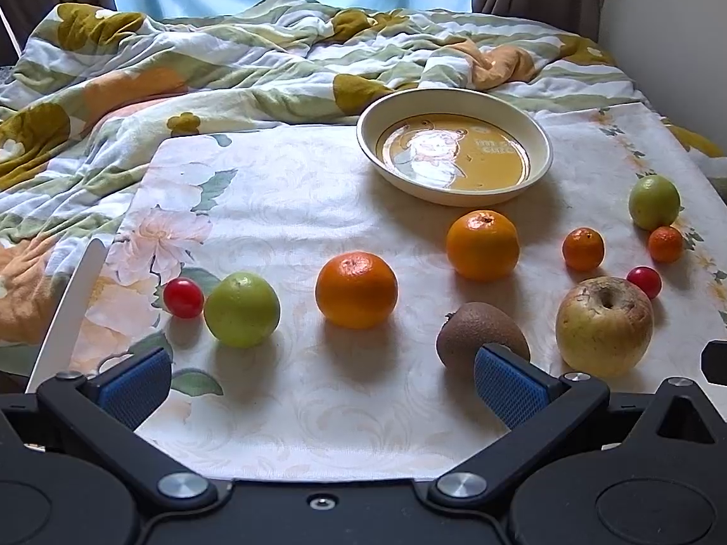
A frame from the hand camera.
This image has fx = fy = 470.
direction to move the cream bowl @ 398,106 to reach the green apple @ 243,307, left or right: left
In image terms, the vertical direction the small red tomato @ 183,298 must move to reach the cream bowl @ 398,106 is up.
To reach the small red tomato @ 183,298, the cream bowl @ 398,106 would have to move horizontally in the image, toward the left.
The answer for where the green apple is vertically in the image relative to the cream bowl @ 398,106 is down.
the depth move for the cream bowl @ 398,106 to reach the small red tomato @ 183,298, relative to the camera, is closer
